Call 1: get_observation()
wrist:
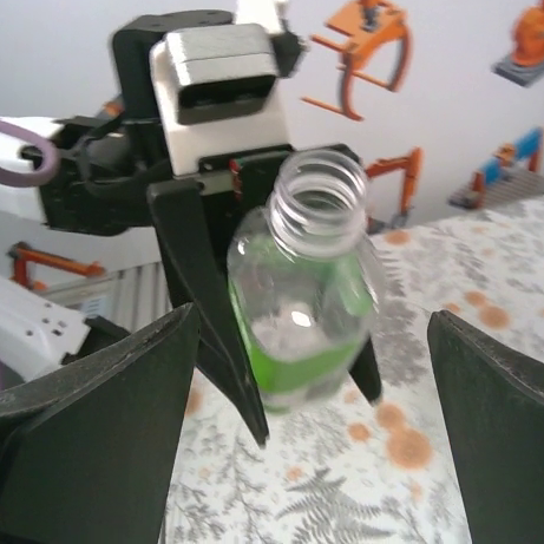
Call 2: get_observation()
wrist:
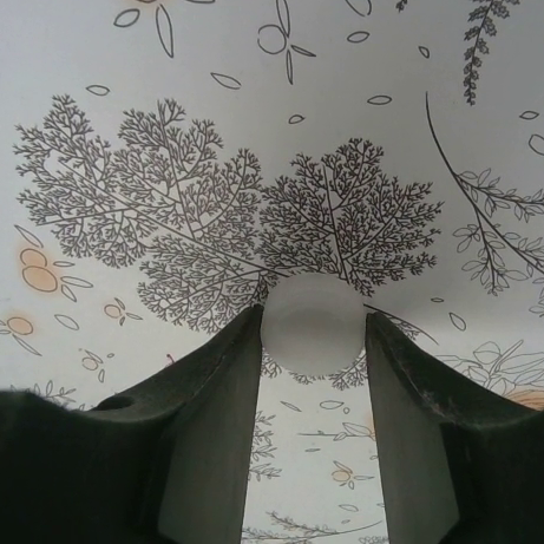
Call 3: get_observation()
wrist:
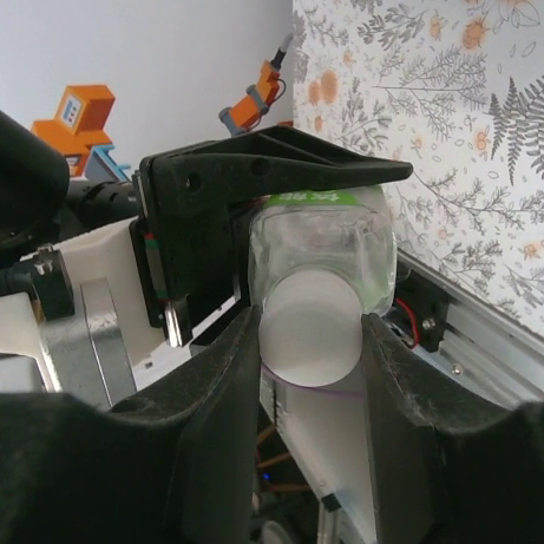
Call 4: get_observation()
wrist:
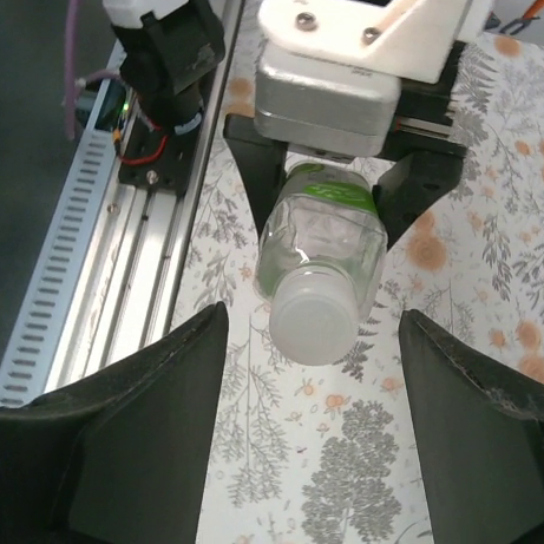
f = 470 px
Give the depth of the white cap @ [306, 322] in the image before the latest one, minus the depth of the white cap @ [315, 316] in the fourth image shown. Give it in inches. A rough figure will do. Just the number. -1
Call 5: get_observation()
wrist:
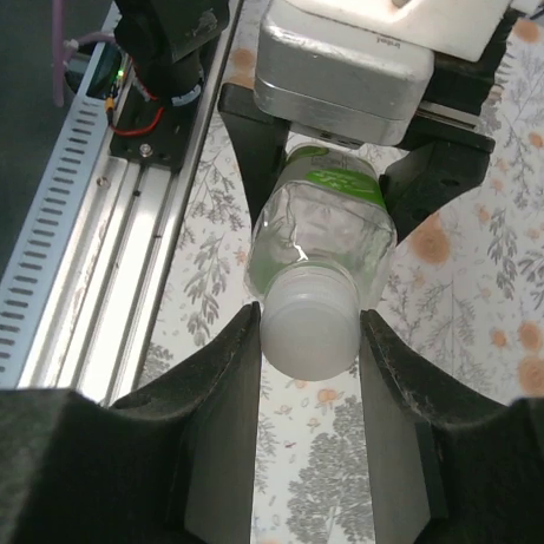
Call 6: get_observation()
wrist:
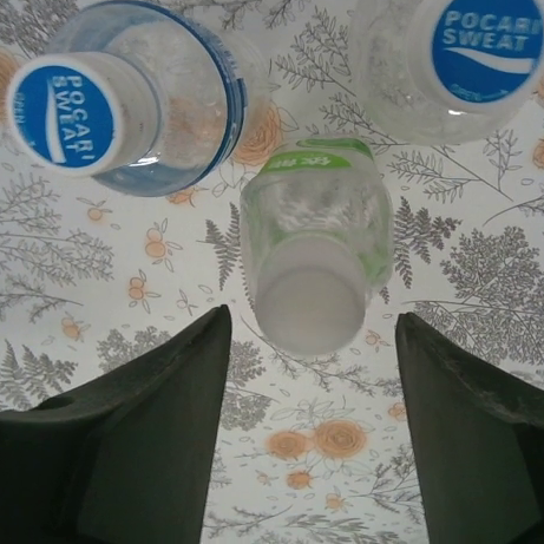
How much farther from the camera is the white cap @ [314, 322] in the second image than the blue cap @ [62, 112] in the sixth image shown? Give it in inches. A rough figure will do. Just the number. 1
